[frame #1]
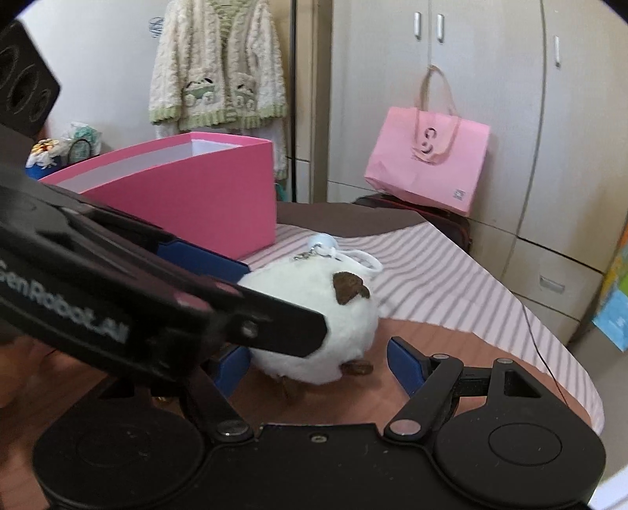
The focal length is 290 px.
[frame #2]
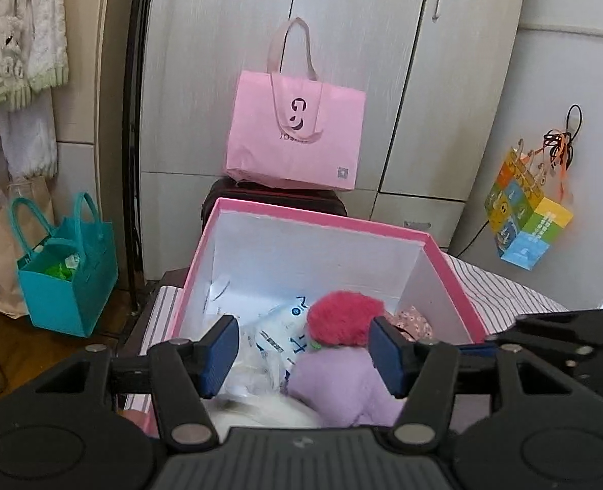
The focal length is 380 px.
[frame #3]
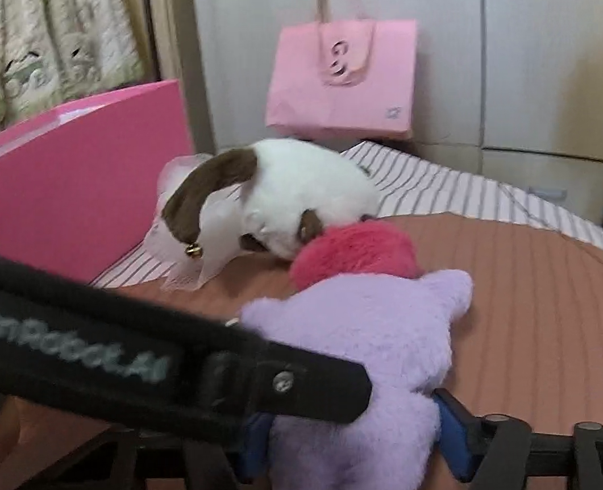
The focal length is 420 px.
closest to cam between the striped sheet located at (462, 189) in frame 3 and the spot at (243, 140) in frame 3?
The striped sheet located at (462, 189) in frame 3 is closer.
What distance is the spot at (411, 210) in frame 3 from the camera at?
It's 308 mm away.
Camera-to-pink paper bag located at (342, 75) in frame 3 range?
The pink paper bag located at (342, 75) in frame 3 sits about 838 mm away.
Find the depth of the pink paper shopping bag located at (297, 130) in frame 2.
Approximately 867 mm.
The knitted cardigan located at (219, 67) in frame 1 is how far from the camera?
Roughly 843 mm from the viewpoint.
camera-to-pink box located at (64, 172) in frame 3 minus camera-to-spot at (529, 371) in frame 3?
My estimate is 81 mm.
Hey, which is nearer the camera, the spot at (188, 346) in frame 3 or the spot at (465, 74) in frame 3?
I'd say the spot at (188, 346) in frame 3.
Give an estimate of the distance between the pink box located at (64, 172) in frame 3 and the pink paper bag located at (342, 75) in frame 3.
I get 710 mm.
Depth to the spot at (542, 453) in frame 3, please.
Its depth is about 72 mm.
